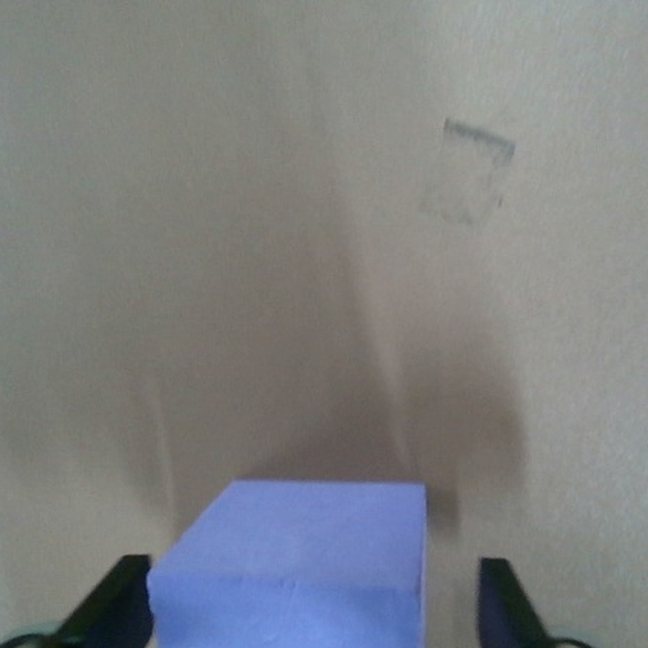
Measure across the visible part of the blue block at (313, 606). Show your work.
Actual size: about 5.8 cm
Endpoints: (151, 606), (423, 606)
Size in pixels = 423 - 151 = 272 px
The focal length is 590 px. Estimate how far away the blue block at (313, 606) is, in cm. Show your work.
Distance from the camera = focal length * actual size / size in pixels = 590 * 5.8 / 272 = 12.6 cm
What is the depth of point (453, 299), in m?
0.17
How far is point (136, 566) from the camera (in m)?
0.14
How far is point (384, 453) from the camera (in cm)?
17.6
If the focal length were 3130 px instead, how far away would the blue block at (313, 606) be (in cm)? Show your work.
Distance from the camera = focal length * actual size / size in pixels = 3130 * 5.8 / 272 = 66.7 cm
